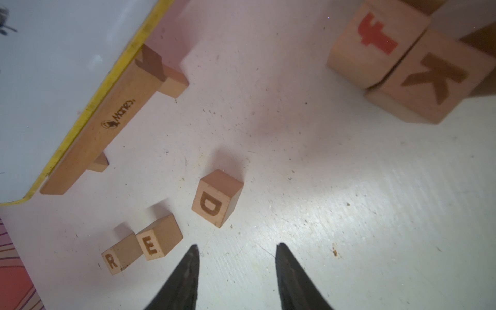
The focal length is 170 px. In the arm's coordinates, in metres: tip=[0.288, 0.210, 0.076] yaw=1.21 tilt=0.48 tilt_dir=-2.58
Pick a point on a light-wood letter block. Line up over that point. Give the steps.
Light-wood letter block: at (385, 28)
Where the gripper would land: (270, 202)
Error right in the picture ≈ 0.059 m
Error up in the picture ≈ 0.109 m
Picture right, in the arm's axes = (cos(yaw), sin(yaw)) = (cos(1.21), sin(1.21)) = (0.353, 0.936)
Picture up, in the arm's axes = (-sin(yaw), cos(yaw)) = (-0.936, 0.353)
Move = error right * picture right + error up * picture up = 0.059 * (0.353, 0.936) + 0.109 * (-0.936, 0.353) = (-0.081, 0.094) m
New position = tip + move = (0.288, 0.210) + (-0.081, 0.094) = (0.207, 0.304) m
Length of the move = sqrt((-0.081)^2 + 0.094^2) = 0.124 m
Lined up before the move (within 0.02 m)? 0.124 >= 0.02, so no
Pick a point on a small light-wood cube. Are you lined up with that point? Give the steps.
Small light-wood cube: at (219, 188)
Where the gripper would land: (270, 202)
Error right in the picture ≈ -0.036 m
Error up in the picture ≈ 0.016 m
Picture right, in the arm's axes = (cos(yaw), sin(yaw)) = (cos(1.21), sin(1.21)) = (0.353, 0.936)
Picture up, in the arm's axes = (-sin(yaw), cos(yaw)) = (-0.936, 0.353)
Move = error right * picture right + error up * picture up = -0.036 * (0.353, 0.936) + 0.016 * (-0.936, 0.353) = (-0.028, -0.028) m
New position = tip + move = (0.288, 0.210) + (-0.028, -0.028) = (0.260, 0.182) m
Length of the move = sqrt((-0.028)^2 + (-0.028)^2) = 0.040 m
Lined up (within 0.02 m)? 0.040 >= 0.02, so no
